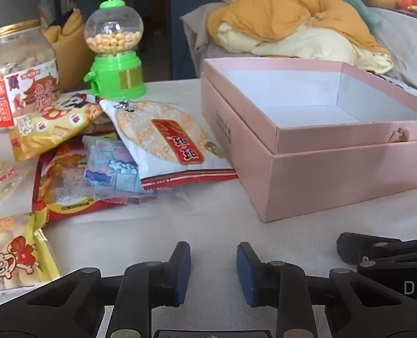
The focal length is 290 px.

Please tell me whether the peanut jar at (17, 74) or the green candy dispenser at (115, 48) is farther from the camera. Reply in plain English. the green candy dispenser
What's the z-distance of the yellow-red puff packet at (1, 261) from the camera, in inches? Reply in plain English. I'd estimate 5.2 inches.
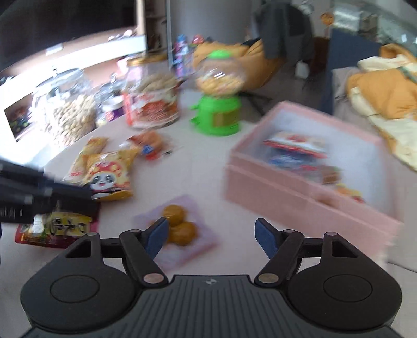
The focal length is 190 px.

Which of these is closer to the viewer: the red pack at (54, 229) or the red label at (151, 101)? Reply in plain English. Going with the red pack.
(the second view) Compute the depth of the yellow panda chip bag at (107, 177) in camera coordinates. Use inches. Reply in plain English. The depth is 8.6 inches.
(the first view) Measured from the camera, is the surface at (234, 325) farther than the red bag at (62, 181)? nope
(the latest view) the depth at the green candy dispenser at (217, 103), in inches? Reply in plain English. It's 12.4 inches away.
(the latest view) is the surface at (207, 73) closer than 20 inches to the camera yep
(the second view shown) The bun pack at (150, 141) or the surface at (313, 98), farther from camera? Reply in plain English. I'd go with the surface at (313, 98).
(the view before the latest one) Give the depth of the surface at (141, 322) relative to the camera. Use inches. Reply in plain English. Somewhere near 2.5 inches.
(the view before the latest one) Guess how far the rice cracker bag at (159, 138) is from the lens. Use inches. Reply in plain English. Looks like 8.3 inches.
